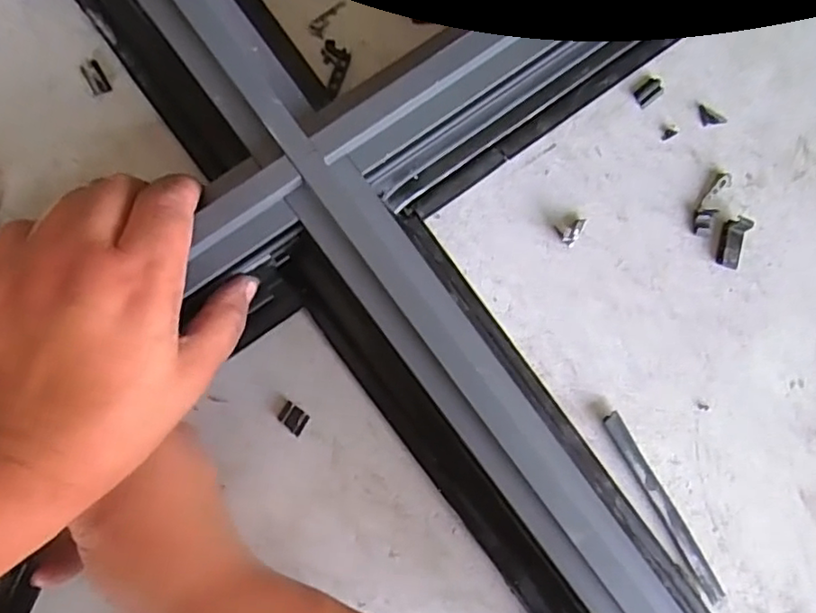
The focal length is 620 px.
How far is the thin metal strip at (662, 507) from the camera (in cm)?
37.0
